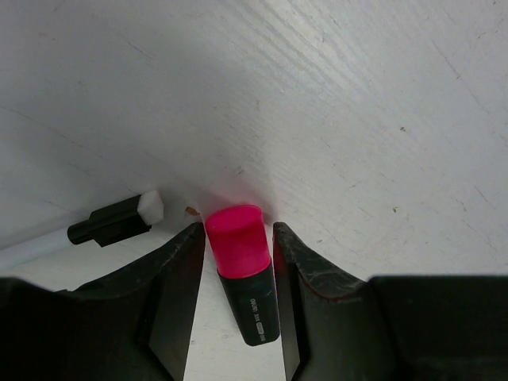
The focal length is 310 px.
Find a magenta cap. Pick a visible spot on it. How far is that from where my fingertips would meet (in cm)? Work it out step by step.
Where the fingertips would meet: at (236, 228), depth ≈ 14.9 cm
Magenta cap: at (235, 229), depth ≈ 13.7 cm
Forward = object depth - fingertip depth = 13.7 - 14.9 = -1.2 cm
Right of the fingertips ≈ 0.0 cm
Down from the fingertips ≈ -0.1 cm
Total distance = √(forward² + right² + down²) = √((-1.2)² + 0.0² + (-0.1)²) = 1.2 cm
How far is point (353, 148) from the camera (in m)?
0.14
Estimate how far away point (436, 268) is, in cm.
20.2
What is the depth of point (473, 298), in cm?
3.3
